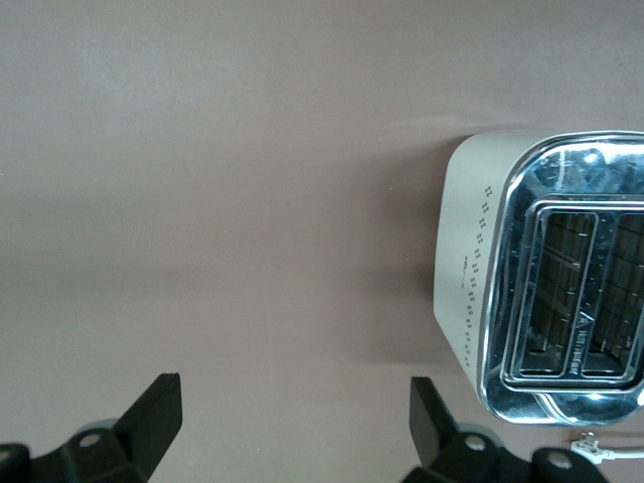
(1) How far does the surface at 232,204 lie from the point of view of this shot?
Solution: Approximately 46.4 centimetres.
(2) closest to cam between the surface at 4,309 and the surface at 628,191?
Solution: Looks like the surface at 628,191.
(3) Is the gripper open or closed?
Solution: It's open.
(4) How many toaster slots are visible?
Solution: Two slots.
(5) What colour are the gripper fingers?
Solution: The gripper fingers are black.
